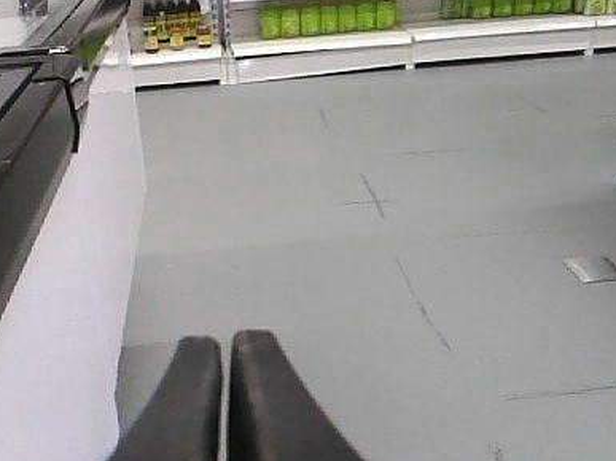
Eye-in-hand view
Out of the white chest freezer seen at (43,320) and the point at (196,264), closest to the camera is the white chest freezer seen at (43,320).
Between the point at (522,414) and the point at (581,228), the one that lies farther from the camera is the point at (581,228).
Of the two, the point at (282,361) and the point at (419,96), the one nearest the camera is the point at (282,361).
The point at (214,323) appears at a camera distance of 1.92 meters.
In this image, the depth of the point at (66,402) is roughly 0.76 meters.
